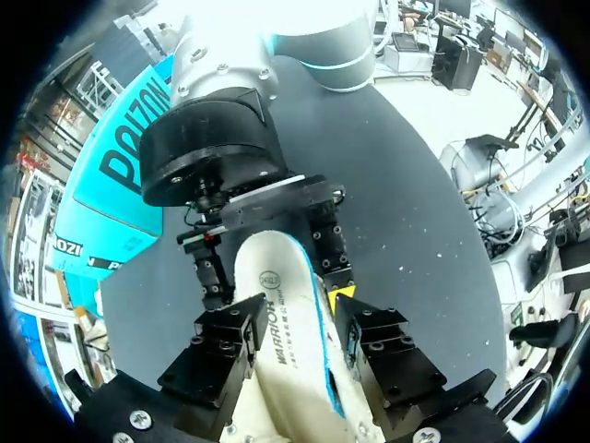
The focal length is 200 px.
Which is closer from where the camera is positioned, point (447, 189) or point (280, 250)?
point (280, 250)

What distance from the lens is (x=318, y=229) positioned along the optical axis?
5.05 inches

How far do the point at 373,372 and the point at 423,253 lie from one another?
14.3 centimetres

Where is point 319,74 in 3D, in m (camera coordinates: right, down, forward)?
(0.024, -0.193, 0.189)

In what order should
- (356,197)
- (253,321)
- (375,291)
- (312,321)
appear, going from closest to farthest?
(253,321) → (312,321) → (375,291) → (356,197)

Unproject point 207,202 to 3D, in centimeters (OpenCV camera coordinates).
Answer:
(-4.4, -1.2, 8.4)

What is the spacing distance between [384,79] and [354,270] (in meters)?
1.85

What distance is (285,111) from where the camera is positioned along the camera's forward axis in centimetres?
24.9

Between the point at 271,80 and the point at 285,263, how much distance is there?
13.7cm

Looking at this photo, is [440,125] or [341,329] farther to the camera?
[440,125]

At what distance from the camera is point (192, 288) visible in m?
0.20

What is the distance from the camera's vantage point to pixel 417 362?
0.167 ft

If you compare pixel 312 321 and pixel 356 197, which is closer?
pixel 312 321

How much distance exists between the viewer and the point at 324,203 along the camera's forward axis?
122 mm

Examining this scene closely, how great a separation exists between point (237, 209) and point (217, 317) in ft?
0.22

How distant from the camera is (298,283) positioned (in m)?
0.11

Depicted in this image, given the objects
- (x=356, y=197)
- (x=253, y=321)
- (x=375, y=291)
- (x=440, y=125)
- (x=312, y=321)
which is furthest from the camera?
(x=440, y=125)

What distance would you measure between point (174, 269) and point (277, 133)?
222mm

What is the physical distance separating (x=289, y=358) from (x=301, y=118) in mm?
269

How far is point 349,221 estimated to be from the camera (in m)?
0.18

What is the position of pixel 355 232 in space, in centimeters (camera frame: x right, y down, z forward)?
(5.1, 0.4, 17.8)

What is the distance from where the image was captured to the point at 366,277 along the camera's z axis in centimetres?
16.4

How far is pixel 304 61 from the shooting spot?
167 mm
